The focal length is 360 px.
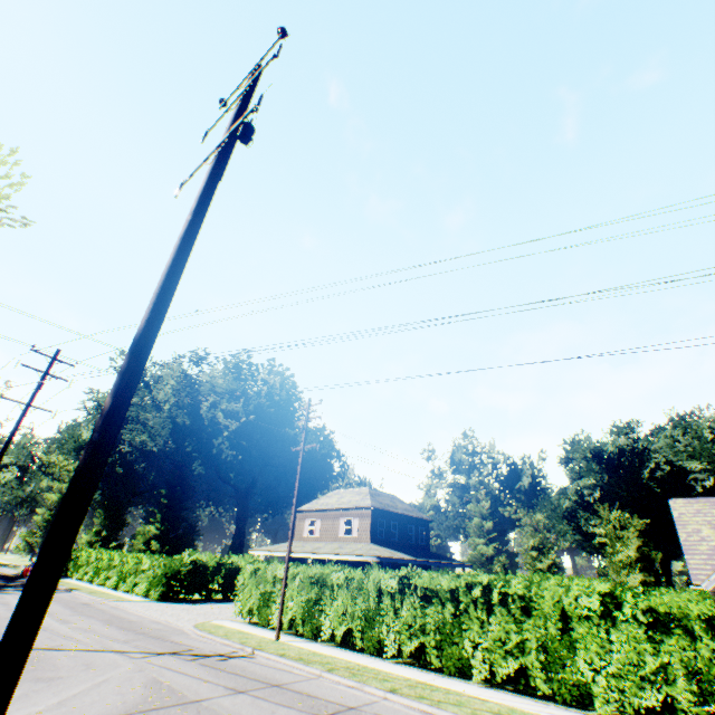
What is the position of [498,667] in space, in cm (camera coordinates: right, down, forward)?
(469, 1028, 1185)

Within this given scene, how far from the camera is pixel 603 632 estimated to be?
423 inches

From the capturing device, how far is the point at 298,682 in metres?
11.4

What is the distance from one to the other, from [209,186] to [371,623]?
56.8ft

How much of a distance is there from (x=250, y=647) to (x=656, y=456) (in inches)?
2265

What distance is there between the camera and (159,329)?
4.21 meters

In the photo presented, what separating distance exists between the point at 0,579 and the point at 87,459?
49515 mm

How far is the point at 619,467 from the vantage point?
4956 cm

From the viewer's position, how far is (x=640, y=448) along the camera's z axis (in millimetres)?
53469

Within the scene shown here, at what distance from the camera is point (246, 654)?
560 inches

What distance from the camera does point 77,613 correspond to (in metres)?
20.0

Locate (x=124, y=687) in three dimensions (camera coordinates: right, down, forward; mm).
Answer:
(-6449, 9141, 9898)

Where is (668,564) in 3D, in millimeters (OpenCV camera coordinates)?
(53524, 35651, 61500)

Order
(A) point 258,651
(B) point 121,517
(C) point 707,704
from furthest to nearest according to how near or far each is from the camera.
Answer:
(B) point 121,517 → (A) point 258,651 → (C) point 707,704

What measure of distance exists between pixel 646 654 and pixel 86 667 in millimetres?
16663

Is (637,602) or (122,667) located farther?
(122,667)

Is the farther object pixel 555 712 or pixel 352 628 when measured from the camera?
pixel 352 628

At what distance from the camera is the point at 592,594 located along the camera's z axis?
11.0 metres

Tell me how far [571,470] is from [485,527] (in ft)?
75.1

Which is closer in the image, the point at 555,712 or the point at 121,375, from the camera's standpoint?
the point at 121,375

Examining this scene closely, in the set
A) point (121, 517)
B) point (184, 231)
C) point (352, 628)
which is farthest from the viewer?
point (121, 517)

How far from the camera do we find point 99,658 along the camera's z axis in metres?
12.3

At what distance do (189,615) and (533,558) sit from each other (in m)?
40.9
